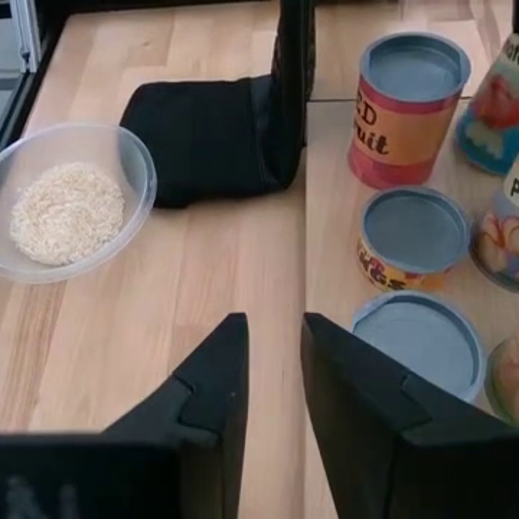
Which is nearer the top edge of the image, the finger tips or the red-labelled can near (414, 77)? the red-labelled can near (414, 77)
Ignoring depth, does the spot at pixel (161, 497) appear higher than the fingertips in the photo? no
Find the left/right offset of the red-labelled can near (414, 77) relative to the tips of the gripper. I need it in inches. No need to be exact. right 4 inches
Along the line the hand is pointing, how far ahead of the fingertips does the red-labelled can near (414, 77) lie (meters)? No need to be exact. 0.21 meters
